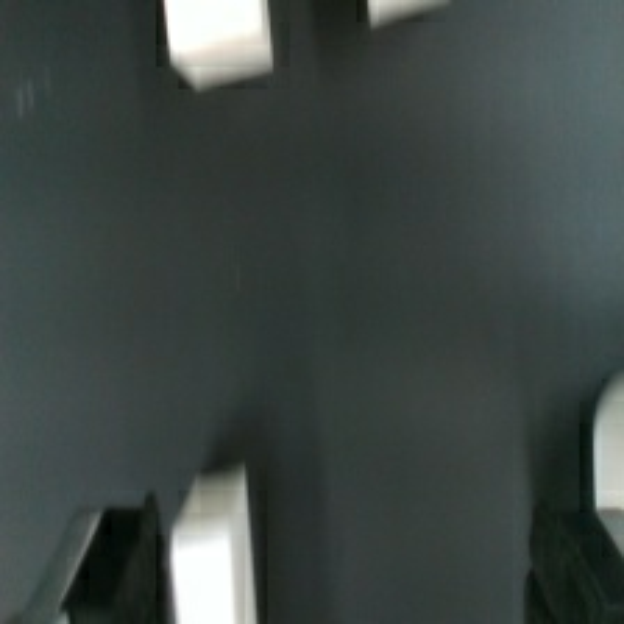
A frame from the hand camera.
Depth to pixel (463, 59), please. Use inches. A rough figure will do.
Roughly 7 inches.

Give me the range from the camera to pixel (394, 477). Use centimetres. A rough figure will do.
Estimated at 18 centimetres.

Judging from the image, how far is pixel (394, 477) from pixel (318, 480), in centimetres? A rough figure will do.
Roughly 3 centimetres in a straight line.

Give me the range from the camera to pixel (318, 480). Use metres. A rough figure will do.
Estimated at 0.19 metres.

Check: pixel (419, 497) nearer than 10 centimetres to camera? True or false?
false

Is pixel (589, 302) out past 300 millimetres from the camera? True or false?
false

